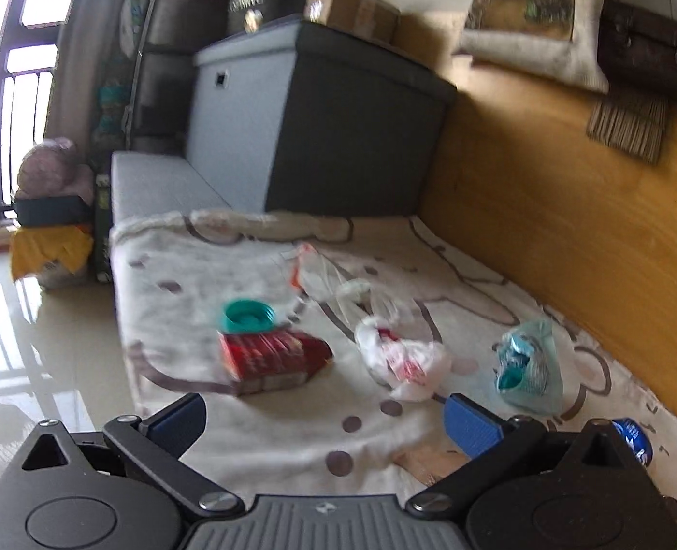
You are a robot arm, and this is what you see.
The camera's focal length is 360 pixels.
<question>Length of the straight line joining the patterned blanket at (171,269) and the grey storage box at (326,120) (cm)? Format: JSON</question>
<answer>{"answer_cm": 34.0}</answer>
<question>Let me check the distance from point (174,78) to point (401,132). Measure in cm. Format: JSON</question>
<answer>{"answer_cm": 81.9}</answer>
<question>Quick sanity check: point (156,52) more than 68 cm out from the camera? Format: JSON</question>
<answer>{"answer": true}</answer>
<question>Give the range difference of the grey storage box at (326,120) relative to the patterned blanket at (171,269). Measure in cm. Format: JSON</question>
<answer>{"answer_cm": 15.8}</answer>
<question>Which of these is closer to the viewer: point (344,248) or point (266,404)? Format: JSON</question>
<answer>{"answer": "point (266,404)"}</answer>
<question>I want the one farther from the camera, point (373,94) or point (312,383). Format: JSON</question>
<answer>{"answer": "point (373,94)"}</answer>
